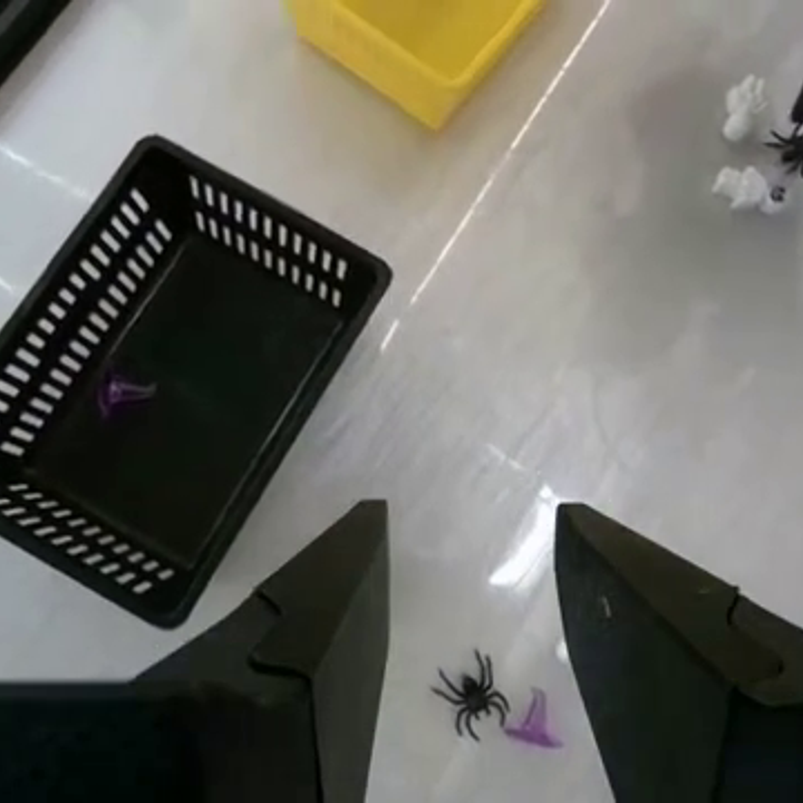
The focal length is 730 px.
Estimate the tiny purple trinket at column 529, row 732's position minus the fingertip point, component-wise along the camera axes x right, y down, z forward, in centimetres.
(3.9, 11.5, 18.8)
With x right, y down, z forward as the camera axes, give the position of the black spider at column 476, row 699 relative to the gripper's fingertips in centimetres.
(1.7, 10.1, 19.0)
